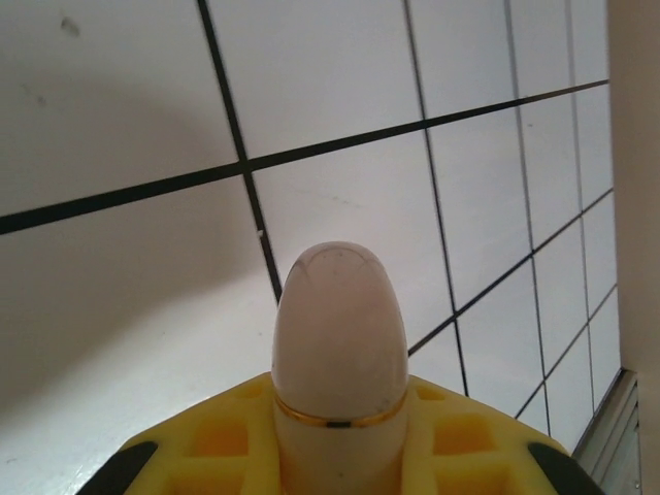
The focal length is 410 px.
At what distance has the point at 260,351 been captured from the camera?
137 millimetres

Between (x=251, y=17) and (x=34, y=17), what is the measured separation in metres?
0.06

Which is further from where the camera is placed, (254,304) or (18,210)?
(254,304)

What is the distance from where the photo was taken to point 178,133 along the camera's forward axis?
0.380 ft

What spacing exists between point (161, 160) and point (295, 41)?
6.5 centimetres

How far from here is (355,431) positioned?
0.205ft

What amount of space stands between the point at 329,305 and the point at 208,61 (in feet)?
0.30

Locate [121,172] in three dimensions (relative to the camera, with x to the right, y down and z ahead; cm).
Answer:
(-5.4, -2.0, 10.6)

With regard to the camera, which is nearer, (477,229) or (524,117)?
(477,229)

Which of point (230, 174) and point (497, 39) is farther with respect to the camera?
point (497, 39)

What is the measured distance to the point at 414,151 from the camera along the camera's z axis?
7.34 inches

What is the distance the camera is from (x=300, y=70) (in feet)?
0.47

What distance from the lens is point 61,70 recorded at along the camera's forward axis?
3.81 inches

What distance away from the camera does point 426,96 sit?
0.627 ft

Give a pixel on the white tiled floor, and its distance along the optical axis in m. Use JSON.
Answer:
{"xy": [125, 103], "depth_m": 0.106}

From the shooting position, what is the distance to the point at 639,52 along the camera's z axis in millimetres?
395

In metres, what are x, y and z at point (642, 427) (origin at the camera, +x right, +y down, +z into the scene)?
(0.398, 0.224, 0.511)

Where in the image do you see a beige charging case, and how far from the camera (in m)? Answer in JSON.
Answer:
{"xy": [335, 330], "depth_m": 0.064}
